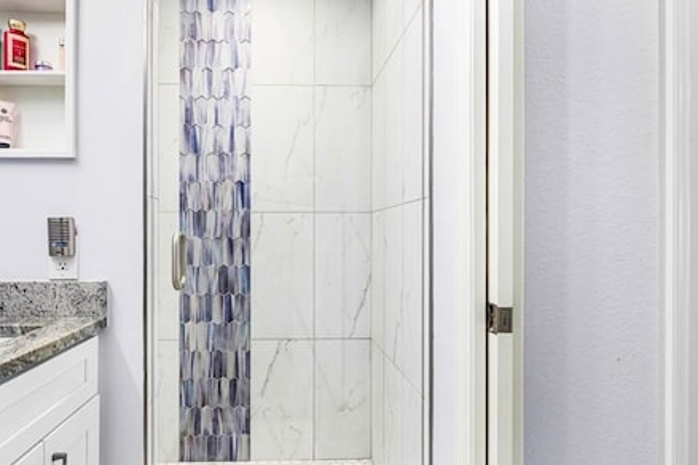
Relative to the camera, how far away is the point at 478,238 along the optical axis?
121 cm

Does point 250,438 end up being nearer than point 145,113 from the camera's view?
No

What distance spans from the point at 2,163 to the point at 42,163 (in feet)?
0.39

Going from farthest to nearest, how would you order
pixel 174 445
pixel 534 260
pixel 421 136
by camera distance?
pixel 174 445 → pixel 421 136 → pixel 534 260

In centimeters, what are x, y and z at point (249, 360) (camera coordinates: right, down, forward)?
(-48, 62, 234)

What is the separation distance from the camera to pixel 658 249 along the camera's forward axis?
134 centimetres

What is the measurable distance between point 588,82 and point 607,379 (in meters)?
0.73

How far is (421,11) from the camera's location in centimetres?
163

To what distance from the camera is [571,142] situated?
1287 millimetres

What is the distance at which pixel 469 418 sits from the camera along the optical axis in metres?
1.20

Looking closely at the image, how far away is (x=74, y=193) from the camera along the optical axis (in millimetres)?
1437

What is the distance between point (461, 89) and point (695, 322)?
0.88 metres

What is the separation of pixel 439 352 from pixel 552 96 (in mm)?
733

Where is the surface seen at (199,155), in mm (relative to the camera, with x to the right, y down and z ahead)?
(-707, -362, 2312)

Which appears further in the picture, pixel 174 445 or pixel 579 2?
pixel 174 445

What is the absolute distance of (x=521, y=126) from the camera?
1197 mm

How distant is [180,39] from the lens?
233cm

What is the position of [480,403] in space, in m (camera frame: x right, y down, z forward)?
(0.30, 0.40, 1.19)

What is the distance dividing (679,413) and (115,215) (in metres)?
1.61

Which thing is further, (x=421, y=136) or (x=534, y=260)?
(x=421, y=136)

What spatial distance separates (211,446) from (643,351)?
5.94ft

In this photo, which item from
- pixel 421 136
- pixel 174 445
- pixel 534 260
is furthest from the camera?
pixel 174 445

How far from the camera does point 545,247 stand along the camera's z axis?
4.16 ft
